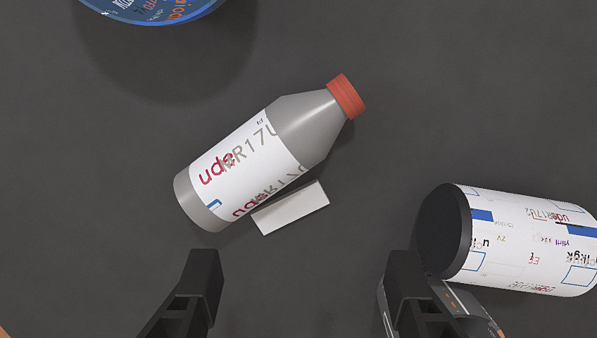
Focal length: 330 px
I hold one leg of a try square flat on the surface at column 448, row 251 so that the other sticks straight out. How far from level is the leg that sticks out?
approximately 0°
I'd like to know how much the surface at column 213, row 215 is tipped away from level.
approximately 16°
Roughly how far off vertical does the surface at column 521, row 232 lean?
approximately 53°
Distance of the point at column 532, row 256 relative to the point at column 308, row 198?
approximately 0.163 m
